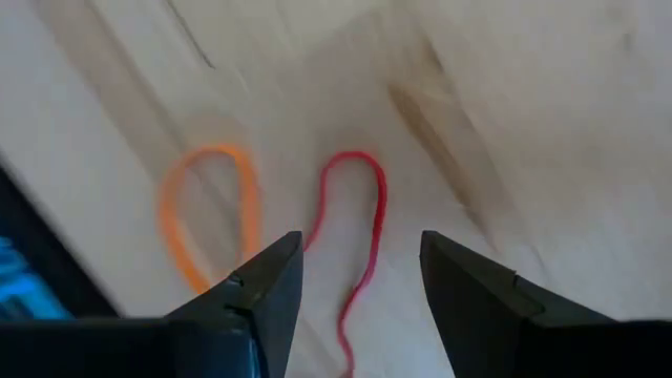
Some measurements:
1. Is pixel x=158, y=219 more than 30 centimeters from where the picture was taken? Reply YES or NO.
NO.
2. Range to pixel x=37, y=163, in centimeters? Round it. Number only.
16
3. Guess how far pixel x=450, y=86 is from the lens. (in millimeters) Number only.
109
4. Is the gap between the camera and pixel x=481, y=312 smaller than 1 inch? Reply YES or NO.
NO.
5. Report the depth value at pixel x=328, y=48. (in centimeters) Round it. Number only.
11
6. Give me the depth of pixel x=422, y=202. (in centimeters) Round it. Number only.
12
